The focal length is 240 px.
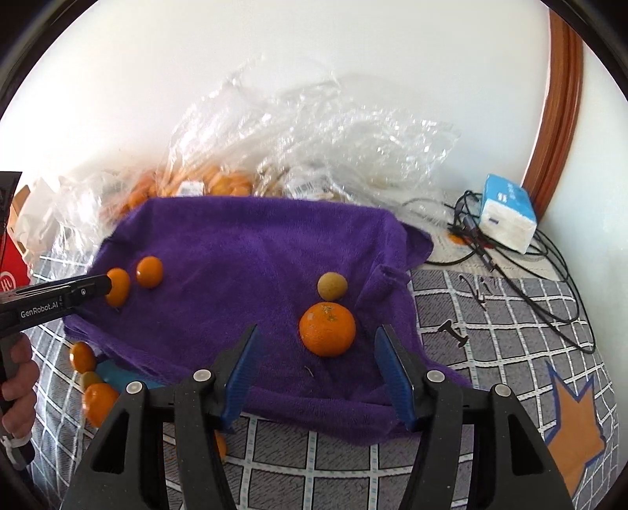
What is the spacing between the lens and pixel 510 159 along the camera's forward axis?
32.9 centimetres

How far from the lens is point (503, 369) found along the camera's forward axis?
6.12 inches

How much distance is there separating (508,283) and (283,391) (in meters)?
0.277

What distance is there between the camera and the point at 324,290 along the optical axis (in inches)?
7.93

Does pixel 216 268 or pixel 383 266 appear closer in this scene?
pixel 383 266

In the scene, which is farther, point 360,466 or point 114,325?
point 114,325

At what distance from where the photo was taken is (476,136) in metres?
0.315

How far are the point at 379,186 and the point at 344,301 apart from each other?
193 millimetres

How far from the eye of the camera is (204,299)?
0.207m

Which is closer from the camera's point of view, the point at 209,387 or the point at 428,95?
the point at 209,387

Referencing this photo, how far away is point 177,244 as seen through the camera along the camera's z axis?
25.9 centimetres

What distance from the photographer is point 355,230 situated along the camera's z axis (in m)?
0.256

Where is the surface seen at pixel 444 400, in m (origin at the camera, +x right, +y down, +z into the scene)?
(0.039, 0.042, 0.060)

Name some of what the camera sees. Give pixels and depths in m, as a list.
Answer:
- purple towel (243, 250): 0.251 m

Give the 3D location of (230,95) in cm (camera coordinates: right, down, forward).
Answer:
(-11.2, -22.0, 23.8)

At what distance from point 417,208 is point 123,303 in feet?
1.236

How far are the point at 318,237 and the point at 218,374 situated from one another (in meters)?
0.206

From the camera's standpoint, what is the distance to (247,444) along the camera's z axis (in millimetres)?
130
